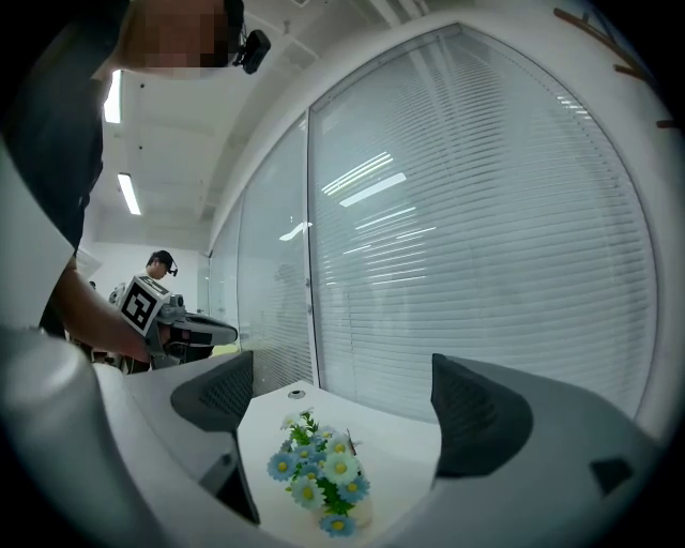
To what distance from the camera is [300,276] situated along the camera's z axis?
0.619 meters

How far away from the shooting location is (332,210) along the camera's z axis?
52.3 cm

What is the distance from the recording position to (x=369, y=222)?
16.59 inches

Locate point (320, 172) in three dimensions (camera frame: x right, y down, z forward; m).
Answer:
(-0.092, -0.396, 0.580)

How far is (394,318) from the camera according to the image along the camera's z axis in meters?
0.364

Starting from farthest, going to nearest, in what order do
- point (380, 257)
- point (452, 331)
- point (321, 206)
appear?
point (321, 206) > point (380, 257) > point (452, 331)

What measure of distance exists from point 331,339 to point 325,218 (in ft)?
1.331

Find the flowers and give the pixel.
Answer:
[315, 473]

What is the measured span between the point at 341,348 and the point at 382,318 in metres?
0.177

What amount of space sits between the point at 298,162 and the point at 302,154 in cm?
4.3

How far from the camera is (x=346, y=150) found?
1.617ft

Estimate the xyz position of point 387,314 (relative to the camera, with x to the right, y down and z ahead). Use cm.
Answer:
(10.7, 10.1, 37.6)

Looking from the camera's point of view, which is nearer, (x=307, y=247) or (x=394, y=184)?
(x=394, y=184)

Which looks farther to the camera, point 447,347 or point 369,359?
point 369,359

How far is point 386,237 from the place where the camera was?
15.23 inches

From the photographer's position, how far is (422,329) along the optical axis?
0.319 metres

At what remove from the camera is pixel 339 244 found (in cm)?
49.1

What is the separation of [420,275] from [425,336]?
0.133 m
